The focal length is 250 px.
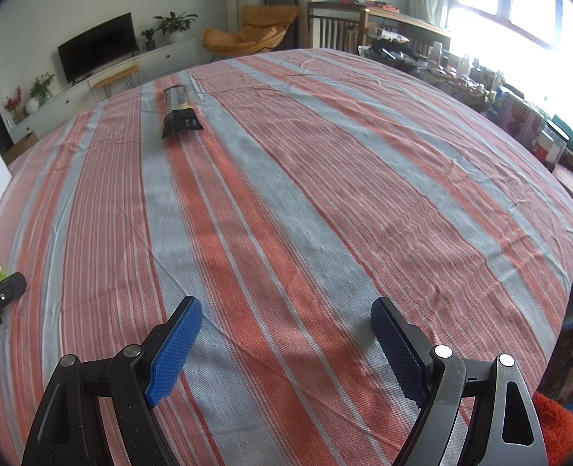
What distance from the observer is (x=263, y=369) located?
0.102 metres

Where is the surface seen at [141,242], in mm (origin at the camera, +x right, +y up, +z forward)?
(-98, -6, 148)

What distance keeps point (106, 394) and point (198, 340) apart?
59 millimetres

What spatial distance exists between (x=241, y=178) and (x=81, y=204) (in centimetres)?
16.2

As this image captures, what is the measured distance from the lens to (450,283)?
12.5 cm

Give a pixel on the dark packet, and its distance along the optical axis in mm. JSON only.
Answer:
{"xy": [178, 112], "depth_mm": 234}

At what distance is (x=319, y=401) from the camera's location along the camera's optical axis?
0.092 metres

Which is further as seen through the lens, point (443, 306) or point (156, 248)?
point (156, 248)

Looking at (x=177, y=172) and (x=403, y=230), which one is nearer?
(x=403, y=230)

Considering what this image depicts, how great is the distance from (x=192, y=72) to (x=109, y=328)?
51.0 cm

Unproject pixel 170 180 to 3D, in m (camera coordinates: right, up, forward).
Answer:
(-0.096, 0.043, 0.187)

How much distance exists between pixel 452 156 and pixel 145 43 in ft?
9.699

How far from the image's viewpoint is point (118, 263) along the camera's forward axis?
13.7cm

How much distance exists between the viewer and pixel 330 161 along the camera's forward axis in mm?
197

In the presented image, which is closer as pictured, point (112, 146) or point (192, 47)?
point (112, 146)

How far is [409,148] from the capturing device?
21.4 cm

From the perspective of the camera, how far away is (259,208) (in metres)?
0.164

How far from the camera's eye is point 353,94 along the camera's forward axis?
30.2 cm
